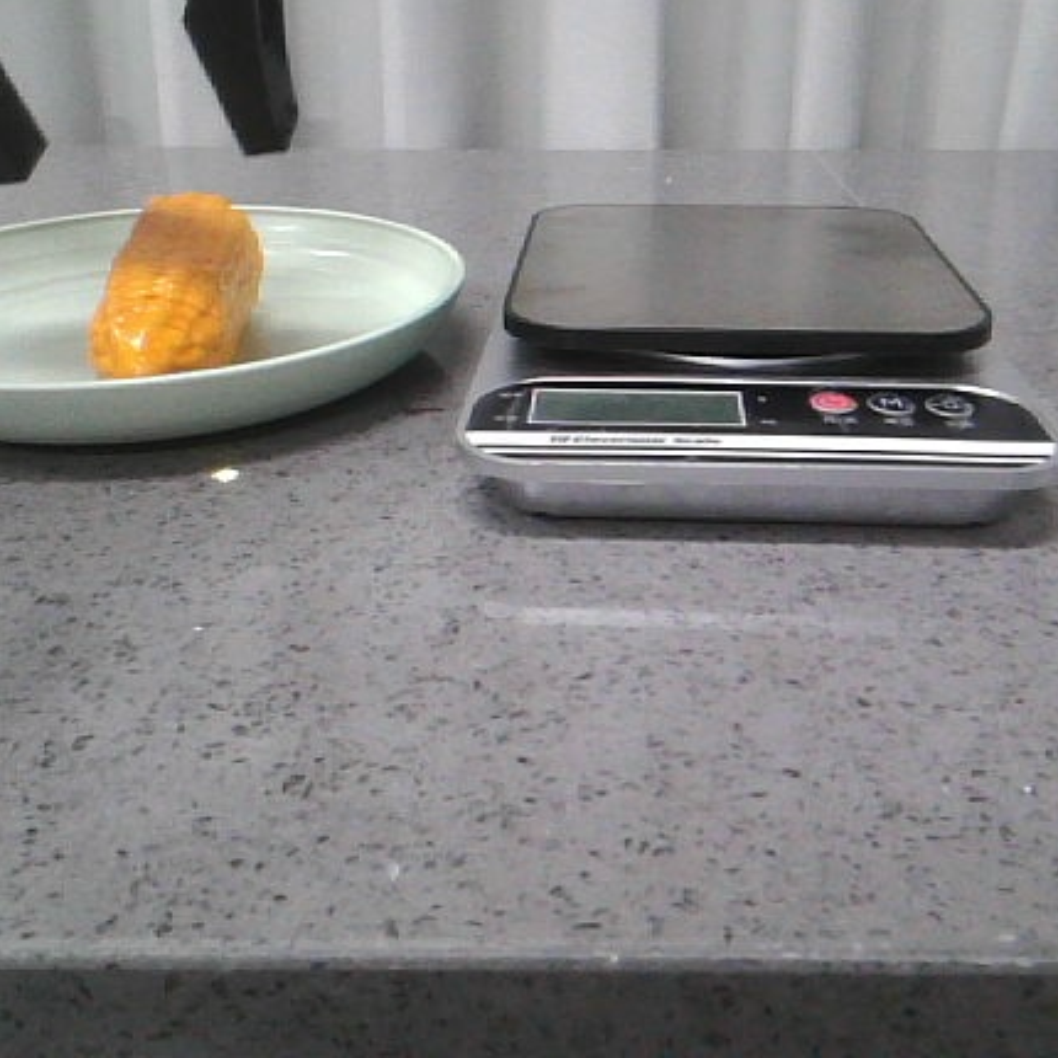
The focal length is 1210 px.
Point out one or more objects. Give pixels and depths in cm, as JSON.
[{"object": "silver black kitchen scale", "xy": [712, 350], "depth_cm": 32.3}]
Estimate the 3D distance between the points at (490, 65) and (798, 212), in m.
0.23
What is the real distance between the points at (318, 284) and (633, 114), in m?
0.35
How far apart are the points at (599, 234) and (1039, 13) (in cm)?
29.7
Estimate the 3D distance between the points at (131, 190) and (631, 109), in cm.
36.8
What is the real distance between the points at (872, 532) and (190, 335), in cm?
18.6
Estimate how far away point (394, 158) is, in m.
0.77
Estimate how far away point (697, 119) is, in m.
0.83
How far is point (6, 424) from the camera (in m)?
0.31
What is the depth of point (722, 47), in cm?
81.7
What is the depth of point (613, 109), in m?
0.75
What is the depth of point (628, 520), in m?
0.29
